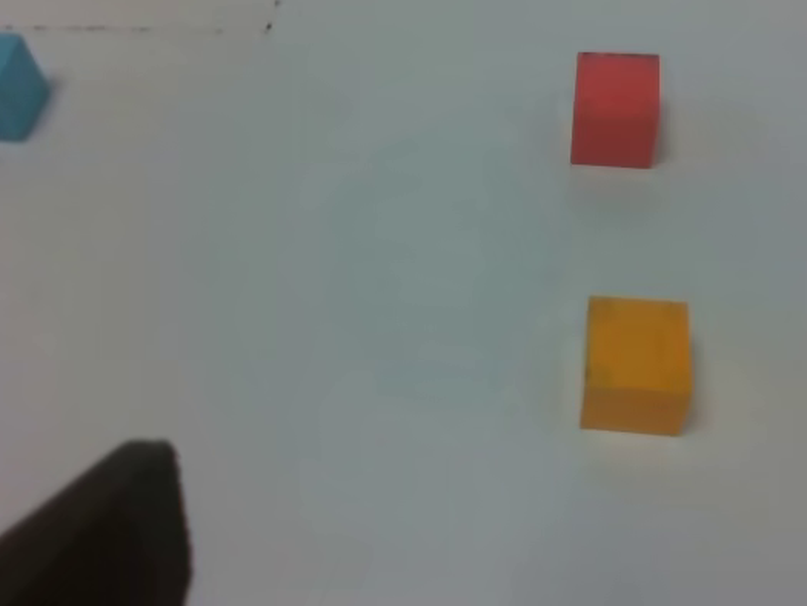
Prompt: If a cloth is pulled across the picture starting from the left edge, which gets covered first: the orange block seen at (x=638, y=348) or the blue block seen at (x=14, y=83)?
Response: the blue block

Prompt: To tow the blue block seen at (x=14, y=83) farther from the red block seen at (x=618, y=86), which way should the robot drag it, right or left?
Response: left

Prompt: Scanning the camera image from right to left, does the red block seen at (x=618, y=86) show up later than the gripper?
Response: no

